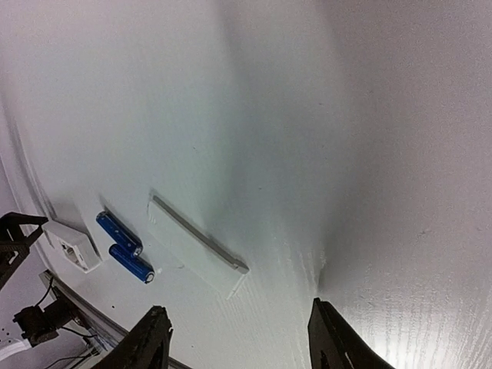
Taken left-right from the claw, the battery at (139, 268) is located 6.9 cm left.
Along the gripper's pointing direction, the battery at (139, 268) lies ahead of the fingertips by 6.5 cm.
